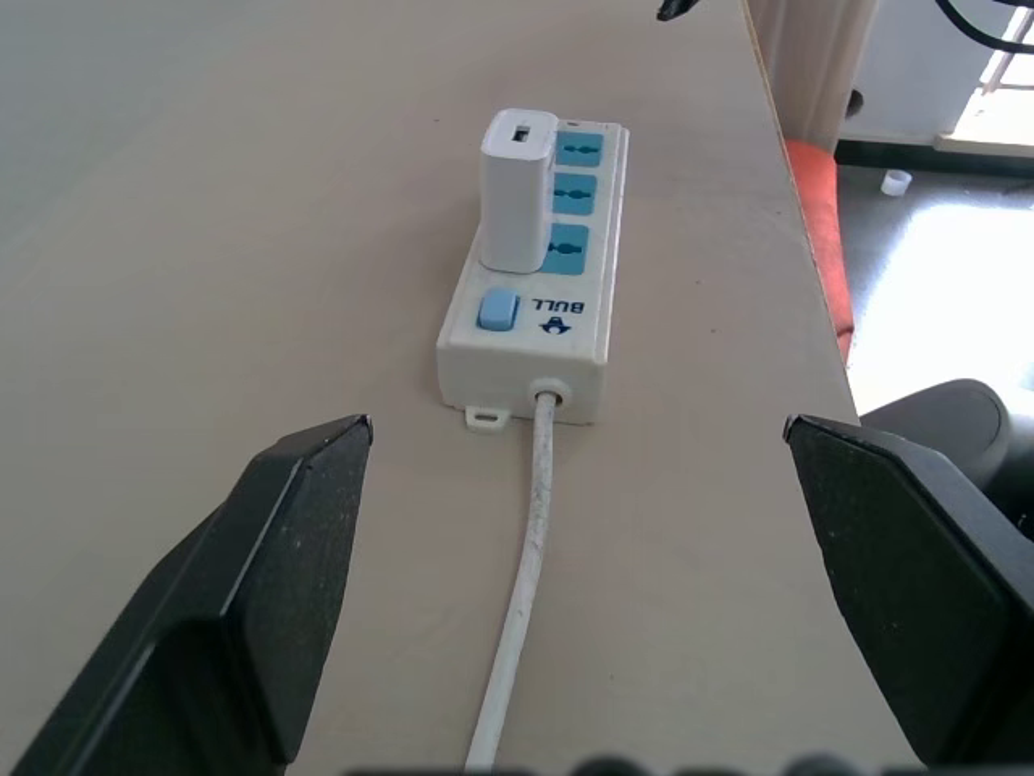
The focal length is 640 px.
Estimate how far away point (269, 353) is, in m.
0.24
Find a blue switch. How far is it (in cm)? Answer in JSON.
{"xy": [496, 314], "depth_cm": 20.1}
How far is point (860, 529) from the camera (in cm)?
8.0
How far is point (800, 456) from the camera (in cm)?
9.7
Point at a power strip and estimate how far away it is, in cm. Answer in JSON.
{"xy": [525, 332], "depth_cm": 20.3}
